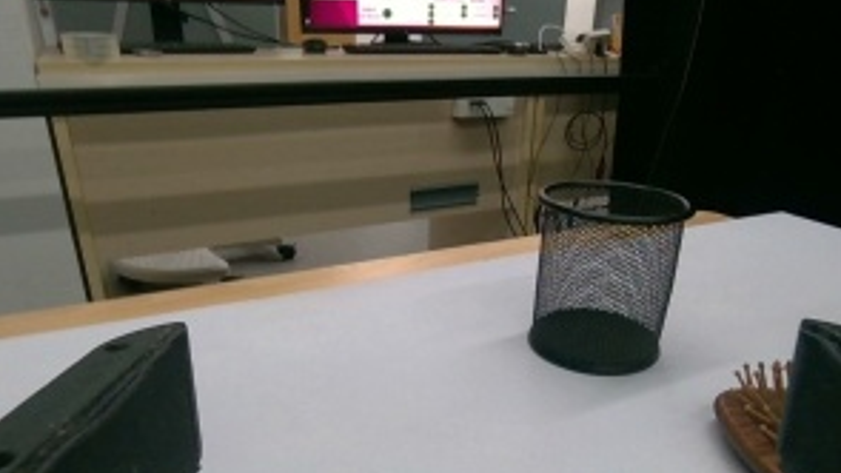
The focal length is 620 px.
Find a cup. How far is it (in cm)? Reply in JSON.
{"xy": [602, 274], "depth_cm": 34.8}
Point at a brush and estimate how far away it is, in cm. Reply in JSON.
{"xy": [759, 425], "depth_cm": 29.4}
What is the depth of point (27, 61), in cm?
116.3
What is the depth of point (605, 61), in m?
1.735
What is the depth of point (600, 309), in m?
0.357
